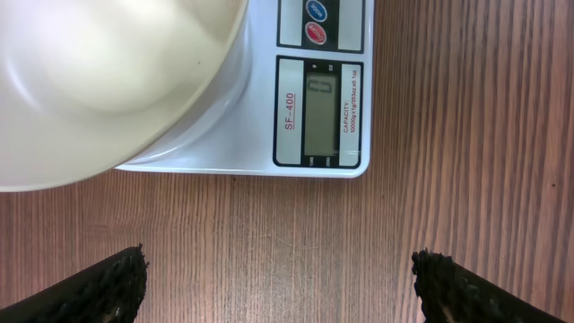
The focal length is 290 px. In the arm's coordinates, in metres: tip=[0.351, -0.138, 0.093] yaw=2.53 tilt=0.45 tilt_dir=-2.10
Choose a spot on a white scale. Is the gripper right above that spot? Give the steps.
White scale: pixel (280, 122)
Where the gripper would land: (291, 210)
Gap right in the picture ~ -0.007 m
Gap up in the picture ~ 0.057 m
Picture right, in the arm's axes = (cos(yaw), sin(yaw)) = (cos(2.53), sin(2.53)) = (-0.819, 0.574)
Picture up, in the arm's axes = (-sin(yaw), cos(yaw)) = (-0.574, -0.819)
Move = gap right * picture right + gap up * picture up = -0.007 * (-0.819, 0.574) + 0.057 * (-0.574, -0.819) = (-0.027, -0.051) m
New position = tip + move = (0.351, -0.138) + (-0.027, -0.051) = (0.324, -0.189) m
Length of the move = sqrt((-0.027)**2 + (-0.051)**2) = 0.058 m
Lined up (within 0.02 m)? 0.058 >= 0.02, so no
